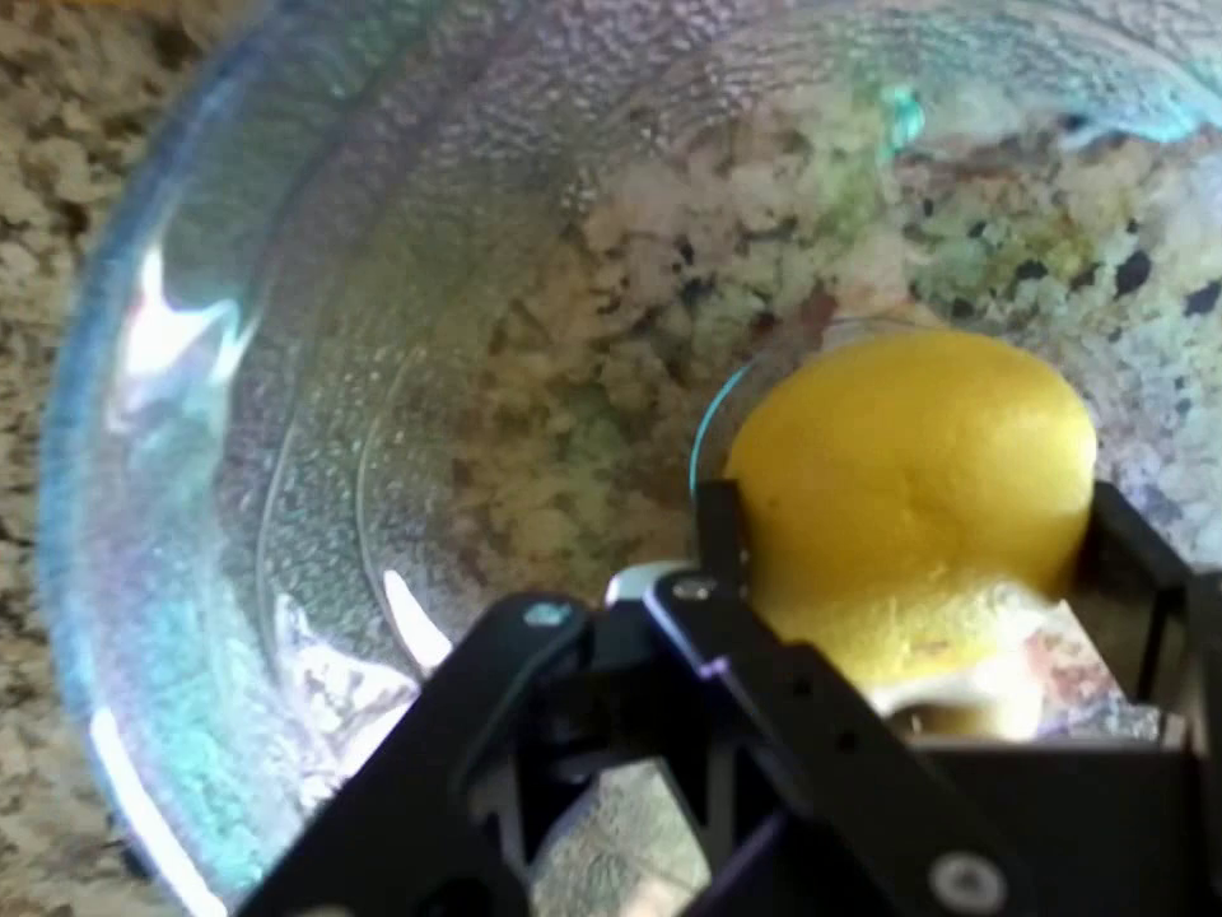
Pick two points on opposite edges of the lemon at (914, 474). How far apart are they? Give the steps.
True size ≈ 5.9 cm
Endpoints: (886, 335), (954, 670)
Size in pixels = √((954 − 886)² + (670 − 335)²) = 342 px
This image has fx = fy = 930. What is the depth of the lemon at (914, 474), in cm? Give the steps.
Distance = focal length × true size ÷ size in pixels = 930 × 5.9 ÷ 342 = 16.0 cm
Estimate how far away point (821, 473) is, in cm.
15.2
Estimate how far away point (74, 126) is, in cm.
20.5
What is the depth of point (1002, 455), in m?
0.152
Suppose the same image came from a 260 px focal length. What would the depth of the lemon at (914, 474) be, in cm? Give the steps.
Distance = focal length × true size ÷ size in pixels = 260 × 5.9 ÷ 342 = 4.5 cm
